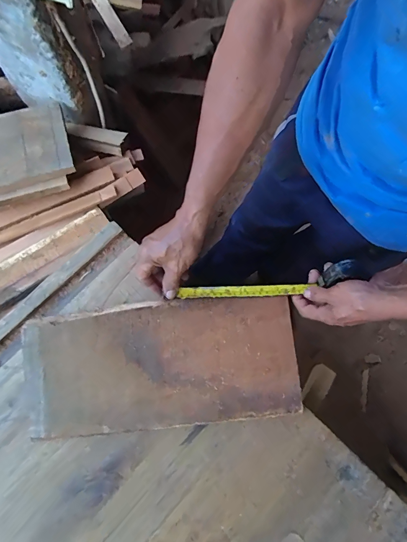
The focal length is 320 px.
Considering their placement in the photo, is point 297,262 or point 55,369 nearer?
point 55,369

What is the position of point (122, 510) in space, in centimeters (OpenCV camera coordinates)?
(-11.1, 32.7, 43.8)

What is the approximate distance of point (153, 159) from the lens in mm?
1344

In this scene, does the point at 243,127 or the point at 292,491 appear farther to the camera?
the point at 292,491

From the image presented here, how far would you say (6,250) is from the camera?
2.332 ft

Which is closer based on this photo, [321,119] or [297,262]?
[321,119]

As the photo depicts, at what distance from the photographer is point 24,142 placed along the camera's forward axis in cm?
69.2

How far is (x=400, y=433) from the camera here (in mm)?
1032

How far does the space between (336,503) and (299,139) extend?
0.552m

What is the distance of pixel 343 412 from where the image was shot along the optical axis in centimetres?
110.5

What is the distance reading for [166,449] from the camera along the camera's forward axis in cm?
45.6

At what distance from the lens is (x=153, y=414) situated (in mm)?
445

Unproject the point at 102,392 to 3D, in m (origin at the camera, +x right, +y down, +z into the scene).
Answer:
(-0.143, 0.171, 0.453)

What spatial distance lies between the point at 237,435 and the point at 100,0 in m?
1.013

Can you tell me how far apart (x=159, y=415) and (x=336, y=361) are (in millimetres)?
958

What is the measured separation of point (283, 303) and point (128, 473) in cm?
32.7

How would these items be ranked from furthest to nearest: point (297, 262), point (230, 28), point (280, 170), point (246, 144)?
point (297, 262), point (280, 170), point (246, 144), point (230, 28)

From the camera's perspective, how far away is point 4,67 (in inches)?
27.30

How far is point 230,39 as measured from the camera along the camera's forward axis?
0.324 meters

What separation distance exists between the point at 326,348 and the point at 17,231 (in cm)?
110.4

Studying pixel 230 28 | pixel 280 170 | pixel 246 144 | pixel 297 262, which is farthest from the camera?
pixel 297 262

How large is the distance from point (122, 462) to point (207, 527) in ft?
0.473

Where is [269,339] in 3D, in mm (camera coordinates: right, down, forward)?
(99, 103, 481)
